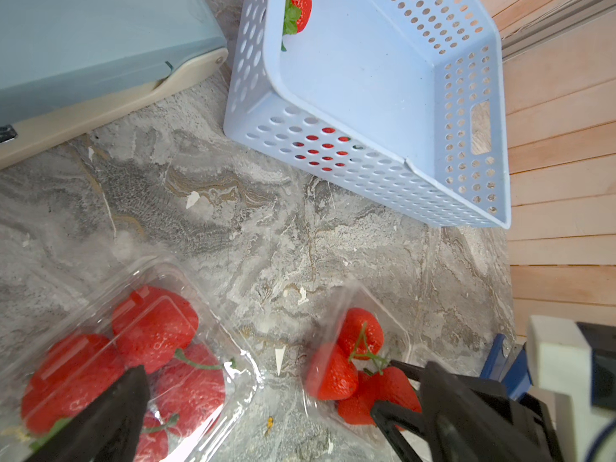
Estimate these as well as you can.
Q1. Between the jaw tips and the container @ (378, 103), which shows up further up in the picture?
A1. the container @ (378, 103)

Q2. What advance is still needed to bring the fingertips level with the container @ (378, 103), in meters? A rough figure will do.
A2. roughly 0.28 meters

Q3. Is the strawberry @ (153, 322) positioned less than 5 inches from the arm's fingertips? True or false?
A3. true

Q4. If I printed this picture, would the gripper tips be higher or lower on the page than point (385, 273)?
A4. lower

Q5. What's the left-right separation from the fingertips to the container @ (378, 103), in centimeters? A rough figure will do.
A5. 11 centimeters right

